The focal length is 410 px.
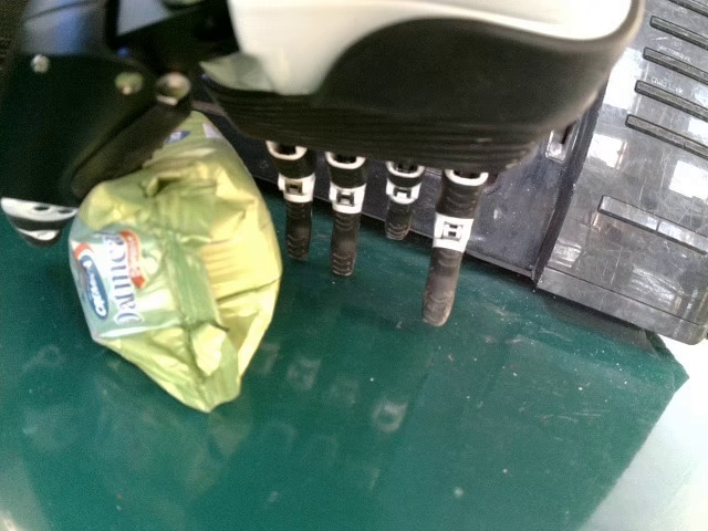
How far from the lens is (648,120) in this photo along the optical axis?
6.43 inches

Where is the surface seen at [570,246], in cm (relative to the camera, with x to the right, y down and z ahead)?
(9.1, -0.7, 19.1)

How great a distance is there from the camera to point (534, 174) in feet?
0.702

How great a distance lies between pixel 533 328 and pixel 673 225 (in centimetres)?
8.5

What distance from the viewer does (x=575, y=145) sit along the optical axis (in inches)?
7.85

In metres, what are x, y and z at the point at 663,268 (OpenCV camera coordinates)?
(0.135, 0.004, 0.175)

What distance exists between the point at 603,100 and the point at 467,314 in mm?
119

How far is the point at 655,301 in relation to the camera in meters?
0.179

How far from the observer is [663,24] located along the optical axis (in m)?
0.148

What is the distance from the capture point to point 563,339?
0.569ft

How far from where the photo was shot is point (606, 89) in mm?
167

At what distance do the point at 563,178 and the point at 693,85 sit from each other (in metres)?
0.084

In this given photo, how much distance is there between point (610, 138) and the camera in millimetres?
172

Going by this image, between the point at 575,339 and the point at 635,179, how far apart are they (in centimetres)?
8.0

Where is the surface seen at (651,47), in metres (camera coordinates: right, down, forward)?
(0.124, -0.099, 0.153)

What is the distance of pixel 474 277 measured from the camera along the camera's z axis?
8.90 inches

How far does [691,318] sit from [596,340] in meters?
0.053

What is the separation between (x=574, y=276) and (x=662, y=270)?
0.145ft
